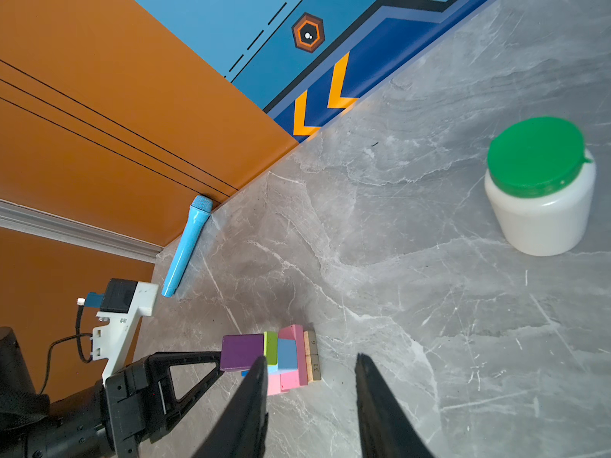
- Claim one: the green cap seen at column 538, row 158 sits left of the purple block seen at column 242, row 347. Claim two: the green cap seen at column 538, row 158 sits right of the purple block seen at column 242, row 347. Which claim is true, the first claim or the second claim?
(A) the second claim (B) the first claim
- (A) the second claim
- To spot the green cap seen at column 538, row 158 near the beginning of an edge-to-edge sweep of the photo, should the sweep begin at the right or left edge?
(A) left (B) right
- (B) right
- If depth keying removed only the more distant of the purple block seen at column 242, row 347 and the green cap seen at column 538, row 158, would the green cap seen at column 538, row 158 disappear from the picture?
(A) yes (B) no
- (B) no
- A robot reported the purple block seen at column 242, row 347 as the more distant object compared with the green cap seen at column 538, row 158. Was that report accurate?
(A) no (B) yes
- (B) yes
